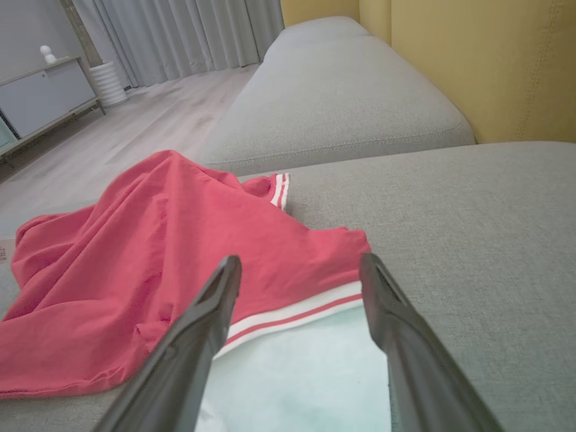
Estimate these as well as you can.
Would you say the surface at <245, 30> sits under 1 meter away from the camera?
no

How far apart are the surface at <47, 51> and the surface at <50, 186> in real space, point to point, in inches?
63.1

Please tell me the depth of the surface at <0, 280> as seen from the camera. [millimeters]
330

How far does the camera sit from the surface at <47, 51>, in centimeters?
249.5

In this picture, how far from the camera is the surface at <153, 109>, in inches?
101.9

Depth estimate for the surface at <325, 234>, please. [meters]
0.230

